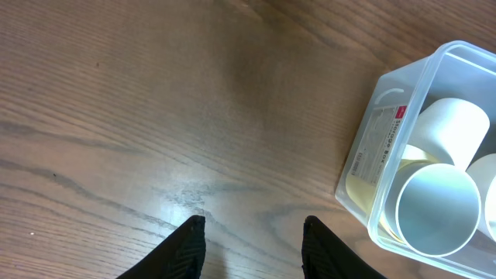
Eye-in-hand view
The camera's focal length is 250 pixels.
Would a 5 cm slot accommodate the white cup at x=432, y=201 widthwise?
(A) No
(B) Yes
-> (A) No
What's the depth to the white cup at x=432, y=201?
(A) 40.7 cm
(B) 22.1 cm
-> (B) 22.1 cm
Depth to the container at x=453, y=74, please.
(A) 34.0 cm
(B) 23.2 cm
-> (B) 23.2 cm
